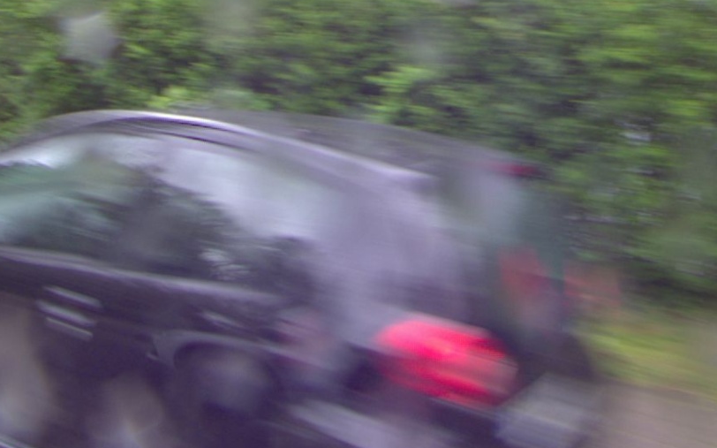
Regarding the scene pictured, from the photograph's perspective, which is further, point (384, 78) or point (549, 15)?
point (384, 78)

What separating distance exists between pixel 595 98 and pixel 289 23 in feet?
9.89

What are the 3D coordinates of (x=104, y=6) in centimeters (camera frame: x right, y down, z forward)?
(-291, -241, 988)

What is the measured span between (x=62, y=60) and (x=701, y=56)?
23.2 ft

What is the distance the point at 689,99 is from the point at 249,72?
4.14 metres

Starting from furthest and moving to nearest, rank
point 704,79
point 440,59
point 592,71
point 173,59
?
1. point 173,59
2. point 440,59
3. point 592,71
4. point 704,79

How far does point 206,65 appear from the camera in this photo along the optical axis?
29.6 feet

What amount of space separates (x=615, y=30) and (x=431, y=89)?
5.70ft

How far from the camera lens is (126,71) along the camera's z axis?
990 centimetres

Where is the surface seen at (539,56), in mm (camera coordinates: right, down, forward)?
(1534, -1372, 7269)

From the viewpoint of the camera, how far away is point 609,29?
6773 millimetres

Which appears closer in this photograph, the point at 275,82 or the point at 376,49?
the point at 376,49

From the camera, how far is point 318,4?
27.2ft

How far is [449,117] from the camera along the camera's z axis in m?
7.82

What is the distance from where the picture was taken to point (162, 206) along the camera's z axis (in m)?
2.79

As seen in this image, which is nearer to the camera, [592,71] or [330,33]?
[592,71]

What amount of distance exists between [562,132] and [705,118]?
3.50ft

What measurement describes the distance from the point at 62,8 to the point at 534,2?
579cm

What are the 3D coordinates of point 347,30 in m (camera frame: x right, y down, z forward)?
(-0.10, -1.72, 7.93)

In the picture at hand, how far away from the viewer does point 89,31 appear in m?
9.94

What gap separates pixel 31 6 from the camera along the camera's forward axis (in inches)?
390

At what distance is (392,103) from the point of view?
7817mm

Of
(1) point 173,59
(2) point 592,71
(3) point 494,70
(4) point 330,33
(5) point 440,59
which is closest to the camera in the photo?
(2) point 592,71
